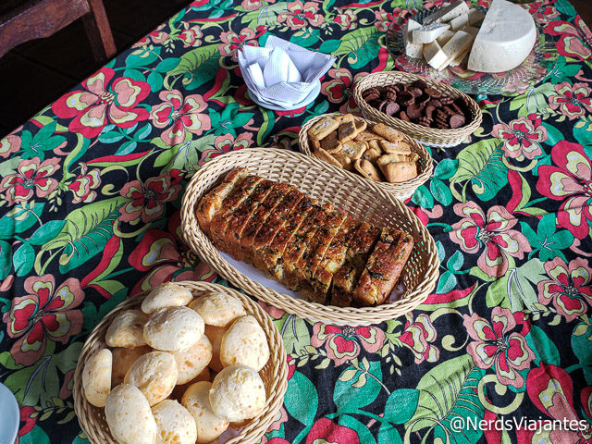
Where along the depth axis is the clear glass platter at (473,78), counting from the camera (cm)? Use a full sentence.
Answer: From where the picture was taken, the clear glass platter at (473,78) is about 97.9 cm away.
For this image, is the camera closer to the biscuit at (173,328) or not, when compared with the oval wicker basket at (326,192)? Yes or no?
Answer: yes
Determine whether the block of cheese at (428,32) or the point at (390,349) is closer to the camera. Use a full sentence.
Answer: Looking at the block of cheese at (428,32) and the point at (390,349), the camera sits closer to the point at (390,349).
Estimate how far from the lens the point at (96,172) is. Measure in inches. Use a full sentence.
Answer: Relative to the camera, the point at (96,172) sits at a depth of 32.3 in.
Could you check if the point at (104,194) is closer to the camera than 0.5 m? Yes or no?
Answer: no
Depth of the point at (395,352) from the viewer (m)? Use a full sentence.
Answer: The range from the camera to the point at (395,352) is 0.668 m.
